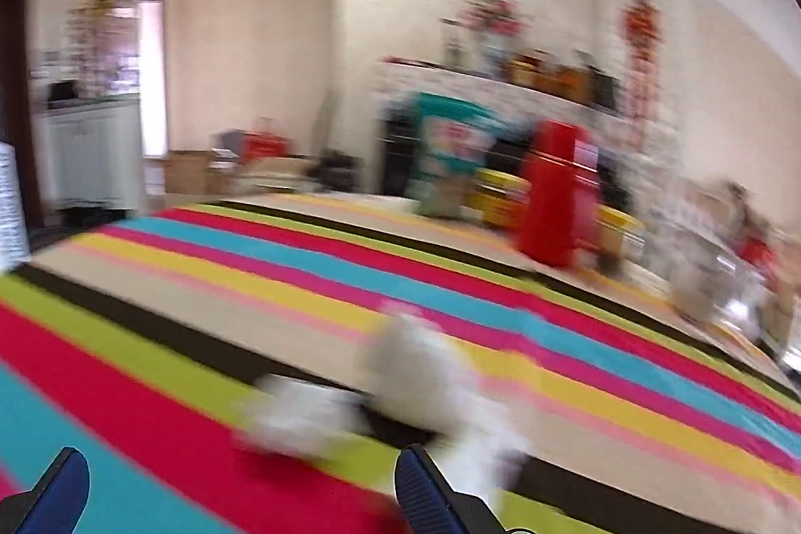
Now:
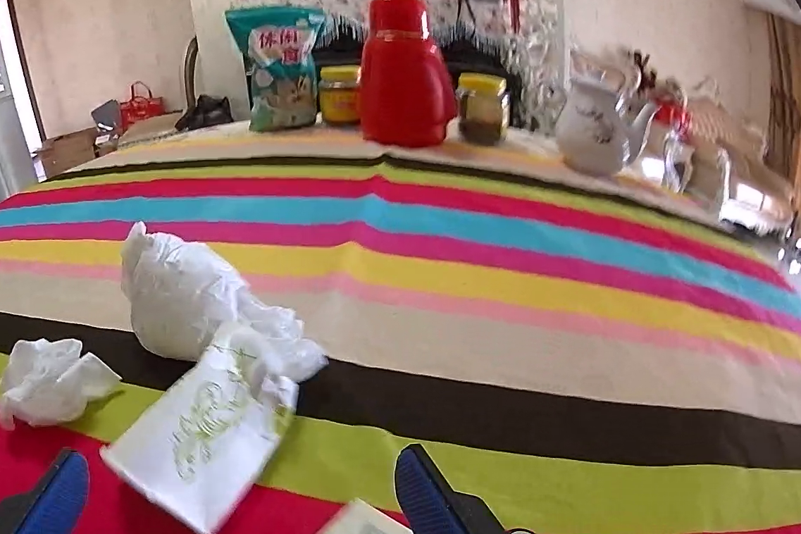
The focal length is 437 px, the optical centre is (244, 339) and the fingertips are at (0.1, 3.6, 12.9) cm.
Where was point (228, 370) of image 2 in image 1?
[470, 448]
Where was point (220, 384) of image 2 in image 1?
[466, 458]
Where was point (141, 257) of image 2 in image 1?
[400, 336]
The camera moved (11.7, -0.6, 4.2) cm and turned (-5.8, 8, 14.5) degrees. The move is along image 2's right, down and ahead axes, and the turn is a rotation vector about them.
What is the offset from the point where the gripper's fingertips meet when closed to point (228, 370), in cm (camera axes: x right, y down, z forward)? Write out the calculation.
Match in image 1: (470, 448)
Lens distortion: too large to triangulate
Depth ≈ 18.4 cm
Right of the camera = (x − centre x) × depth / focal length = (228 − 244) × 18.4 / 437 = -0.7 cm
Down from the camera = (y − centre y) × depth / focal length = (370 − 339) × 18.4 / 437 = 1.3 cm
From the fingertips = (right, down, depth) − fingertips = (-0.7, 1.3, 18.4) − (0.1, 3.6, 12.9) = (-0.8, -2.3, 5.5) cm
Between the fingers? no
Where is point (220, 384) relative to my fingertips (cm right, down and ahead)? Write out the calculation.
Match in image 1: (466, 458)
Lens distortion: too large to triangulate
Depth ≈ 18.0 cm
Right of the camera = (x − centre x) × depth / focal length = (220 − 244) × 18.0 / 437 = -1.0 cm
Down from the camera = (y − centre y) × depth / focal length = (384 − 339) × 18.0 / 437 = 1.9 cm
From the fingertips = (right, down, depth) − fingertips = (-1.0, 1.9, 18.0) − (0.1, 3.6, 12.9) = (-1.1, -1.7, 5.1) cm
Between the fingers? no
